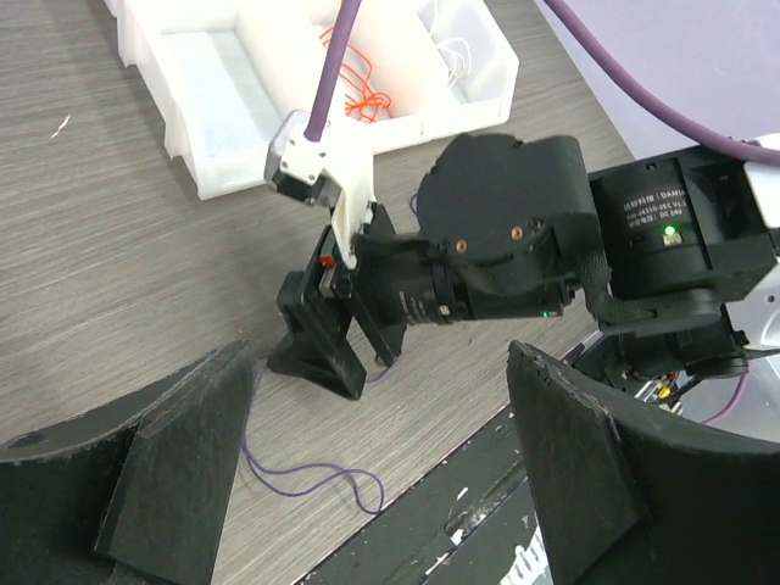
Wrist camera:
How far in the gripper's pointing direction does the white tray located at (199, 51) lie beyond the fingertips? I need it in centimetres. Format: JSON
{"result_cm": 35.9}
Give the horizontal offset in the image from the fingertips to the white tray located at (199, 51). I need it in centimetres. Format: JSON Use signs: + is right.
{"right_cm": -16.5}
